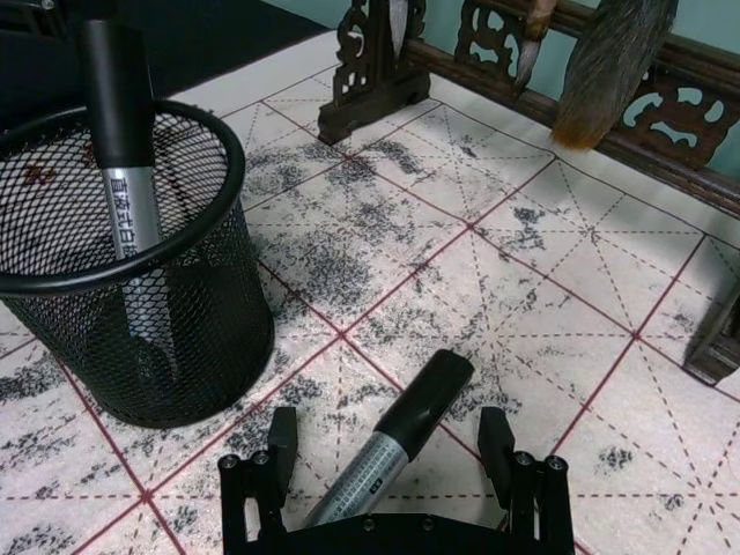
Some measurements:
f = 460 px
Tell me the distance from the camera to the surface at <515, 141>.
Answer:
Roughly 32.0 centimetres from the viewpoint.
i need the depth for the surface at <207, 216>
Answer:
I'd say 12.7 centimetres.
The surface at <732, 142> is how far from the camera?
Answer:
The depth is 27.6 centimetres.
Find the distance between the pen holder at <174, 335> and the camera.
Answer:
Close to 14.8 centimetres.
What depth would a depth sensor at the camera report for the surface at <234, 539>?
Answer:
The surface at <234, 539> sits about 11.6 centimetres away.
